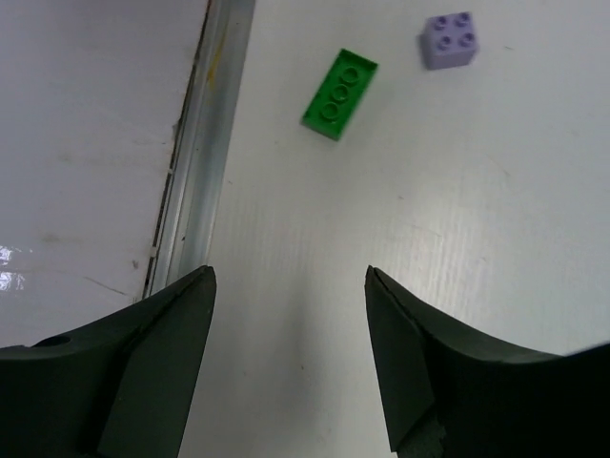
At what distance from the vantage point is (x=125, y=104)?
0.961ft

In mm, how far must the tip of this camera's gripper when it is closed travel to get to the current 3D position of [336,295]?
121

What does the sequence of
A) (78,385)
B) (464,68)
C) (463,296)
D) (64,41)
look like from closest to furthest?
1. (78,385)
2. (463,296)
3. (464,68)
4. (64,41)

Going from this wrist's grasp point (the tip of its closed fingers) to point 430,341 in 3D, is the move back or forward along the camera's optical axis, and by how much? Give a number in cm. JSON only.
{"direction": "back", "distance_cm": 6.9}

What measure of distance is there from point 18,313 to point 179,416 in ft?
0.78

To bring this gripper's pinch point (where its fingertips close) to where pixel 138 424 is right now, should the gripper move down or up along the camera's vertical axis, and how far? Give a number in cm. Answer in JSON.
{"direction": "down", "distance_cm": 2.6}

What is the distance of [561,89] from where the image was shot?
0.902 ft

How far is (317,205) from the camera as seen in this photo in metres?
0.27

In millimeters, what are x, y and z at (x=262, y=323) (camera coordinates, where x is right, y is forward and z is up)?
(-30, 264, -63)

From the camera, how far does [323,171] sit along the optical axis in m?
0.28

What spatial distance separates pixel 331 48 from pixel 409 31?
0.205ft

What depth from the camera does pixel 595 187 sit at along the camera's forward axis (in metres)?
0.26

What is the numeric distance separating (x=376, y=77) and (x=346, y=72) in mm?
25

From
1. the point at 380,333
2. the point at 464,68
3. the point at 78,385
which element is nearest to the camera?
the point at 78,385

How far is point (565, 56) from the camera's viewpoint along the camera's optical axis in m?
0.28

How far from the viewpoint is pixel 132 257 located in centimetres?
27.3

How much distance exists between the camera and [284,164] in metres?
0.28

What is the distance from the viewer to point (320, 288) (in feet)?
0.87

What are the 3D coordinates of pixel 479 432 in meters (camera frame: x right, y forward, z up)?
(0.029, 0.060, -0.032)

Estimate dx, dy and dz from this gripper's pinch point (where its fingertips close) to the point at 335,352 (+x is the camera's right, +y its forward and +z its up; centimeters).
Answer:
(2.7, 10.9, -6.5)

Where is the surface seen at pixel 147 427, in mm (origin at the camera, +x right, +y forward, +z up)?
(-38, 89, -46)

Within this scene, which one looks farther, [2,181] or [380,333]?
[2,181]

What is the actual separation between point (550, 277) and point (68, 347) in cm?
28.4

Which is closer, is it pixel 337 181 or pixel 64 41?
pixel 337 181

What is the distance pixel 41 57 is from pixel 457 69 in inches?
13.17

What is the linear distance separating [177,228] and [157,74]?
4.93 inches

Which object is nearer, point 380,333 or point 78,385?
point 78,385
